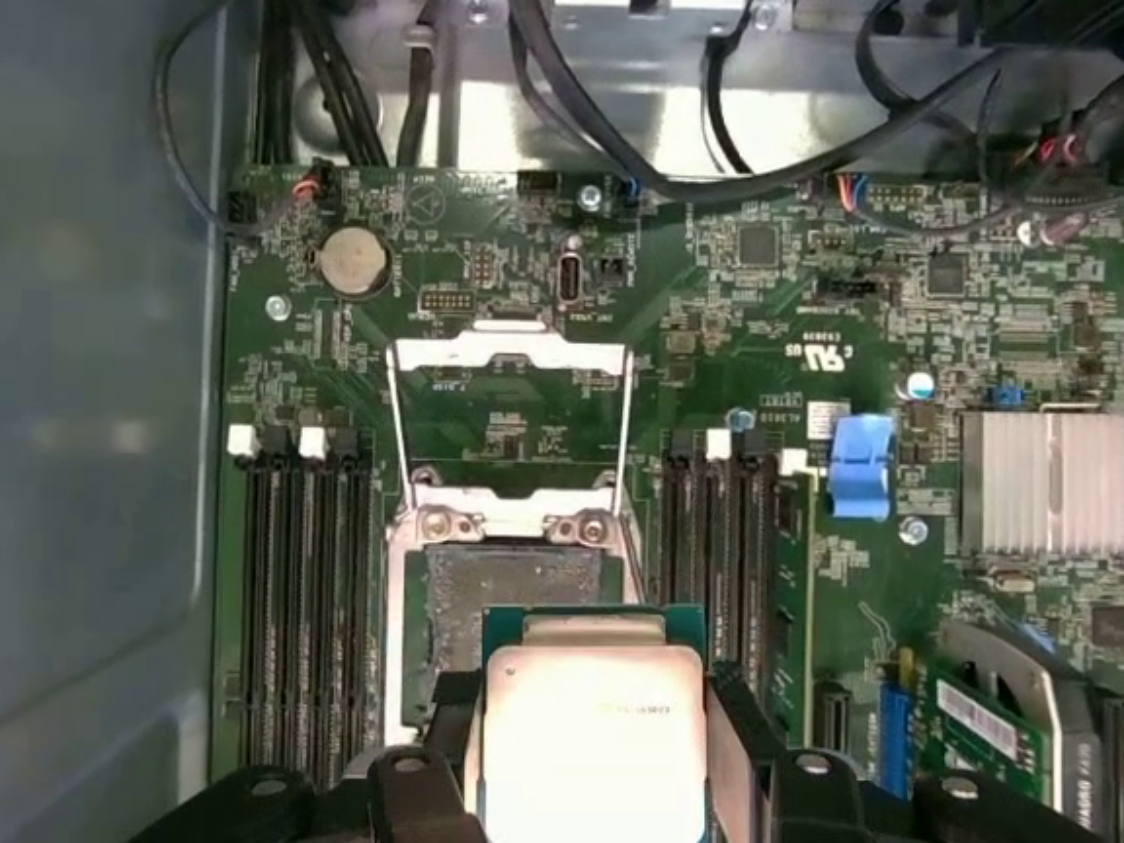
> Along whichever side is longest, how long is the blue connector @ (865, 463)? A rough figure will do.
3 cm
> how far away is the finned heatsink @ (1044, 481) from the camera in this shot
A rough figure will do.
22 cm
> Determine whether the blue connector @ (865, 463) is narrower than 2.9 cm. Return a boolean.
True
